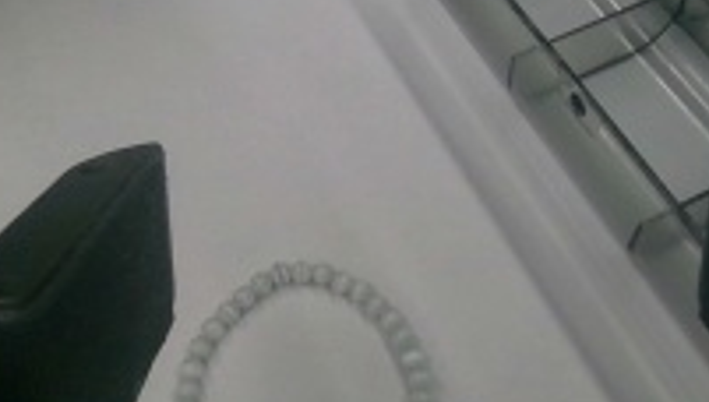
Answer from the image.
Question: What is the direct line distance between the spot at (149, 223) and the spot at (47, 65) (m)?
Answer: ~0.189 m.

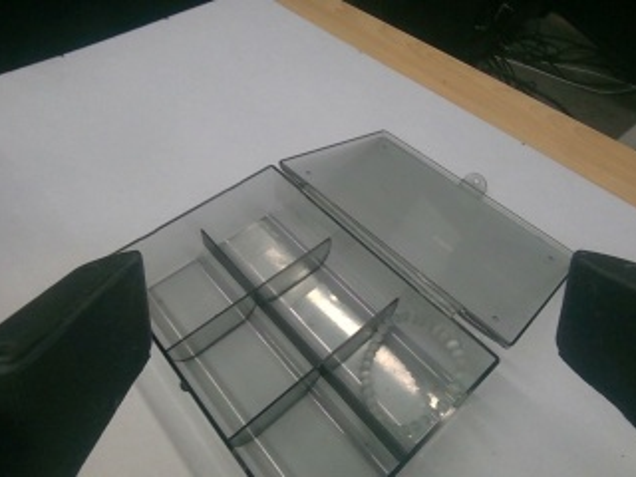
Question: What is the direct line distance between the spot at (603, 34) and the lid at (426, 233) (m)?
Answer: ~1.762 m.

